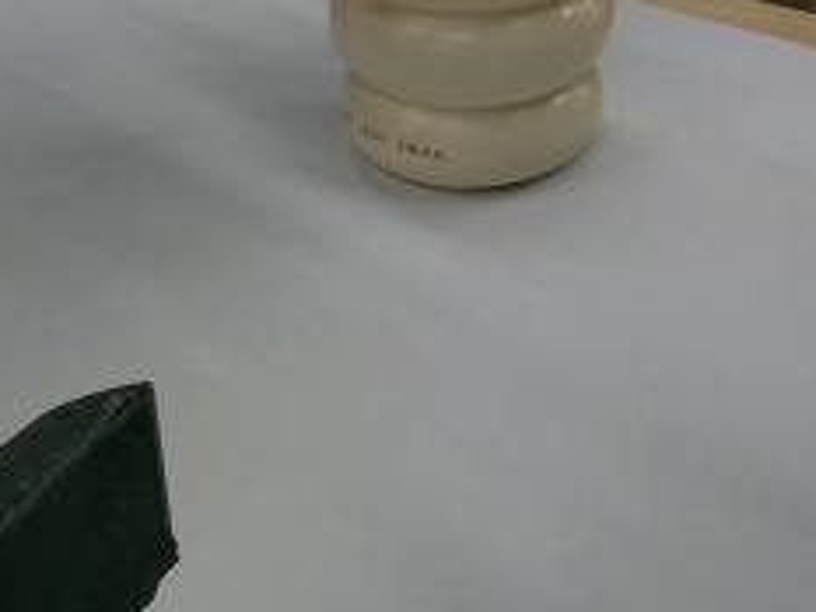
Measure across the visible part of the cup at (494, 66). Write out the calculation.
Actual size: about 8.9 cm
Endpoints: (344, 66), (597, 66)
Apparent size = 597 - 344 = 253 px
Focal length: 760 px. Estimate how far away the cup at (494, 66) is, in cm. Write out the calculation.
Depth = focal length * actual size / apparent size = 760 * 8.9 / 253 = 26.7 cm
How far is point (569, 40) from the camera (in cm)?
25.4
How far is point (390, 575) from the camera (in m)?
0.179
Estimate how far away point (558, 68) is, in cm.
25.8
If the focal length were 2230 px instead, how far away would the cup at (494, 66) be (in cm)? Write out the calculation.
Depth = focal length * actual size / apparent size = 2230 * 8.9 / 253 = 78.4 cm
